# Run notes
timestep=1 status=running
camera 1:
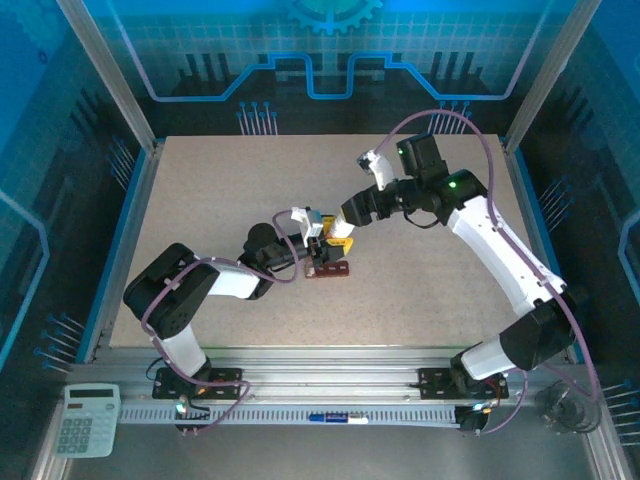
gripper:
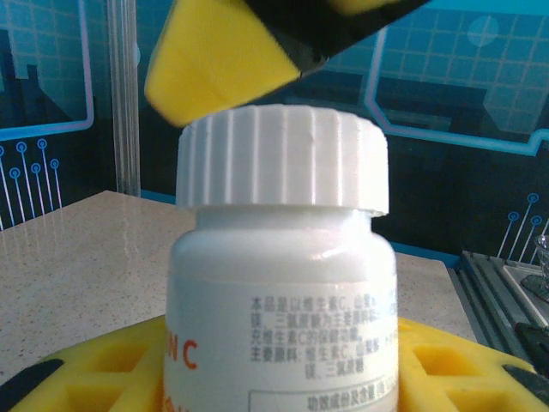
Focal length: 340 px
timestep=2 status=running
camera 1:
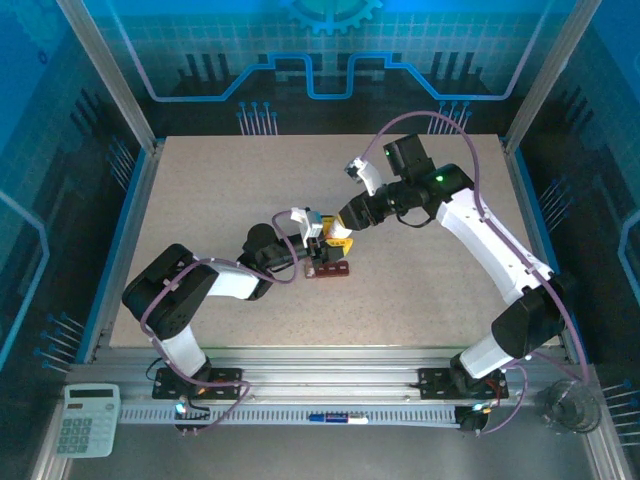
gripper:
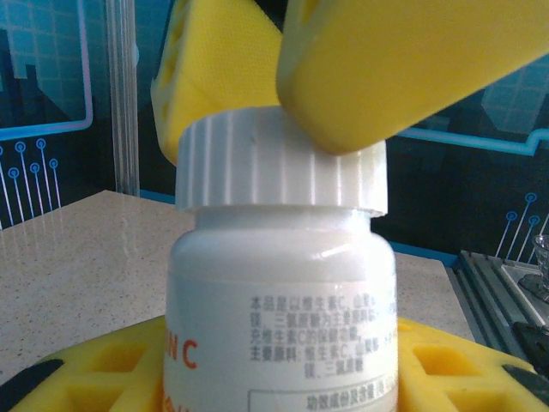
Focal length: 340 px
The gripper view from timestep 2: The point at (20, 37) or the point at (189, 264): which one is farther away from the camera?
I think the point at (20, 37).

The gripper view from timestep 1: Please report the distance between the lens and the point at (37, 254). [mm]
Depth: 476 mm.

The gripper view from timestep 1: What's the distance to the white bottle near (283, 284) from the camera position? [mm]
The camera is 45 mm from the white bottle near (283, 284).

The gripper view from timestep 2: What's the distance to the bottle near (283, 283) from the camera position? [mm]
Roughly 48 mm.

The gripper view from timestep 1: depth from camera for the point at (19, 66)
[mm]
The depth is 508 mm.

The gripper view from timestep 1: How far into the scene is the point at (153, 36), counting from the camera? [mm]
About 663 mm.

